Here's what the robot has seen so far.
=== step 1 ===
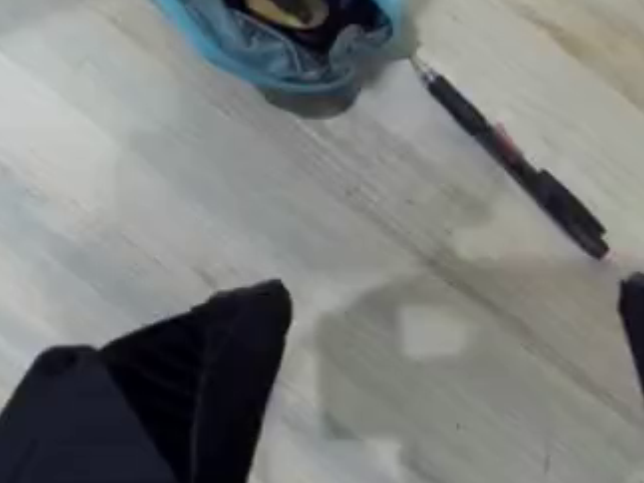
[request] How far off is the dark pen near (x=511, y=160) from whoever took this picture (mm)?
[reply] 372
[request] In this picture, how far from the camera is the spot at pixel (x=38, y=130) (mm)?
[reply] 408
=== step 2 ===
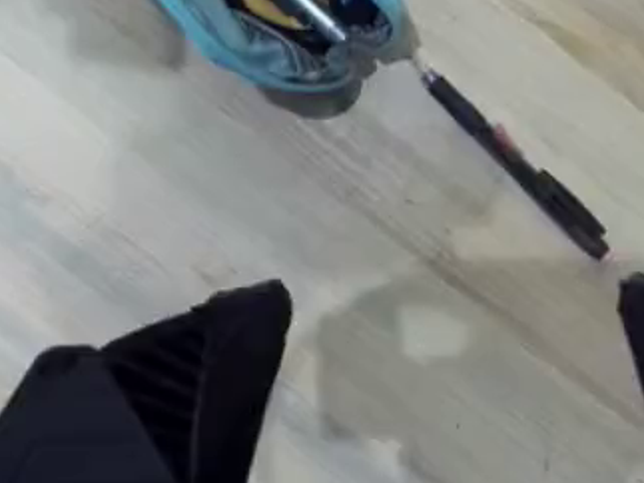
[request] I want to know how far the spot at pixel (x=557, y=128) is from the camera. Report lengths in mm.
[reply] 372
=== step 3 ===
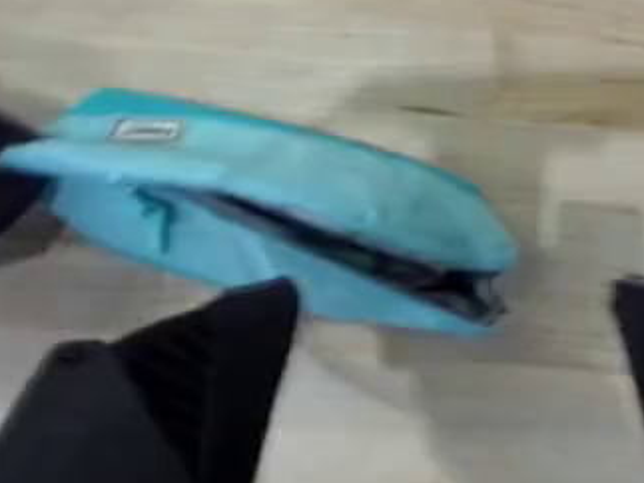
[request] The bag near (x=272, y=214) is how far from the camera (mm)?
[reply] 314
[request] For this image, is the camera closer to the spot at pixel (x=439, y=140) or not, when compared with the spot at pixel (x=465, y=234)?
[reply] No
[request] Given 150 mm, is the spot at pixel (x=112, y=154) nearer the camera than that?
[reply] No
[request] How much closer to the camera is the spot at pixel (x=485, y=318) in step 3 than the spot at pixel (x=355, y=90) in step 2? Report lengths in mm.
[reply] 56
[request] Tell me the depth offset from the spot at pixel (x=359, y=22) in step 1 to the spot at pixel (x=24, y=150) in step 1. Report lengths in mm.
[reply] 61
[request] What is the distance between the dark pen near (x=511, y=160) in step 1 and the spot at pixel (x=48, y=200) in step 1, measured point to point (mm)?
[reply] 240
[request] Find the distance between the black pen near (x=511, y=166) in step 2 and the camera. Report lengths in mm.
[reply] 372
